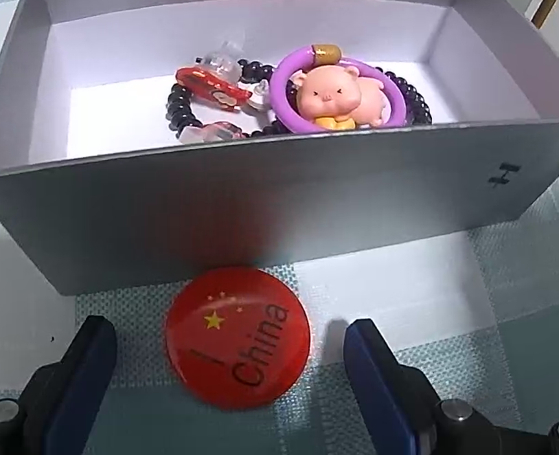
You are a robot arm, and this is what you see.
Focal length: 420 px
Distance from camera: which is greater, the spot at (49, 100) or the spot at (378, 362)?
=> spot at (49, 100)
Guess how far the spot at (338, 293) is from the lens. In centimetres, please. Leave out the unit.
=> 13.4
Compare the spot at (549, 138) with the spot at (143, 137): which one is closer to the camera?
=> spot at (549, 138)
